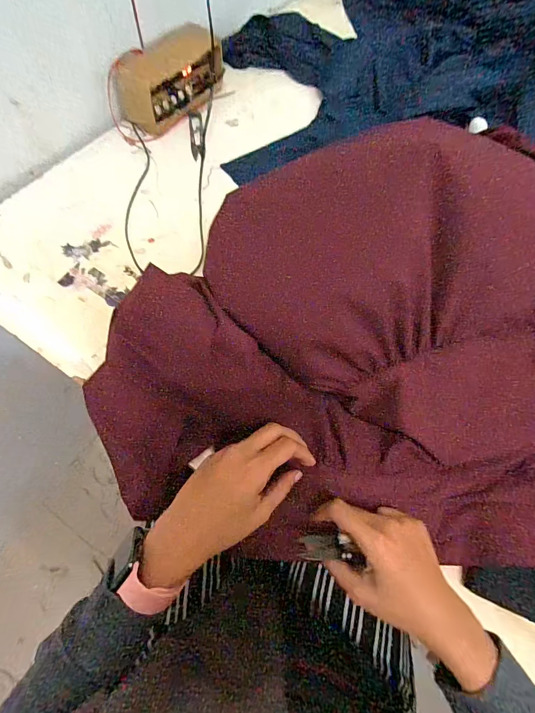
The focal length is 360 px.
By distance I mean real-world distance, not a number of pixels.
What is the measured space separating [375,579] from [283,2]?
1.095m

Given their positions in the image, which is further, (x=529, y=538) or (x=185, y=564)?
(x=529, y=538)

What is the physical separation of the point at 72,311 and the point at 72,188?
213mm

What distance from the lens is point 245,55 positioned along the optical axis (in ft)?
2.161

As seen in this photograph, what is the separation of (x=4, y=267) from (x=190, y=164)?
12.06 inches

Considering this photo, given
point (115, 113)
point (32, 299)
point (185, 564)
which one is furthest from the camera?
point (115, 113)

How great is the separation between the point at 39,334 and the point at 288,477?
341mm

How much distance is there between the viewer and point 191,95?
599 mm

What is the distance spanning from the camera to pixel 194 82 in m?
0.595

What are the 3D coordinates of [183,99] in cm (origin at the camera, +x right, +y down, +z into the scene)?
(-14.0, -42.8, 59.1)

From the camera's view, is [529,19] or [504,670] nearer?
[504,670]

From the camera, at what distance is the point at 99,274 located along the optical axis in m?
0.471

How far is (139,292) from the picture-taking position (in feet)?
1.181

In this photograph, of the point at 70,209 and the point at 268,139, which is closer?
the point at 70,209

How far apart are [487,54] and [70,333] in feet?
2.681

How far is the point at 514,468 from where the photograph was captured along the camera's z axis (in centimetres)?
38.1

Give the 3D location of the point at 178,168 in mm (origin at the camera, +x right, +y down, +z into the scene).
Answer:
(-139, -295, 556)

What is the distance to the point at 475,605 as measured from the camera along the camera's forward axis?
0.333 metres

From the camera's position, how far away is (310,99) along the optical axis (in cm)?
62.9

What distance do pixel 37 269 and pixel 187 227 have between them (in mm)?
205

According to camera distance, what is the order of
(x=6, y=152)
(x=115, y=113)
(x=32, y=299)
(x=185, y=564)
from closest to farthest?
(x=185, y=564) < (x=32, y=299) < (x=6, y=152) < (x=115, y=113)

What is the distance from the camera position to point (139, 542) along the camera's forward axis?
0.289m

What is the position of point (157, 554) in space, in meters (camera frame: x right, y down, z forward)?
(-0.088, 0.157, 0.282)
